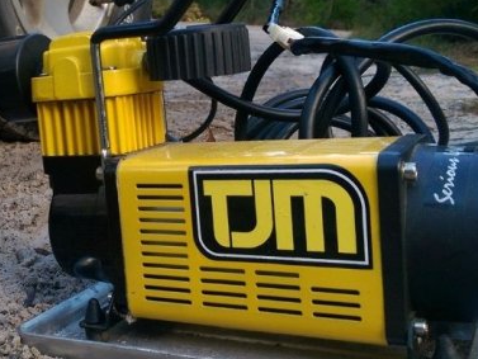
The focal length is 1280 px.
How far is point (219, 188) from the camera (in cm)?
67.0
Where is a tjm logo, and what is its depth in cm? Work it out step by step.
Location: (282, 215)
Endpoints: (193, 204), (369, 225)
Span in pixels = √((369 - 193)² + (225 - 204)²) = 177 px
Actual span ≈ 9.1 cm
Distance = focal length × actual span / span in pixels = 1280 × 9.1 / 177 = 65.8 cm
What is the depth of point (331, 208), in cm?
64.2
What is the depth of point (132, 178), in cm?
69.5
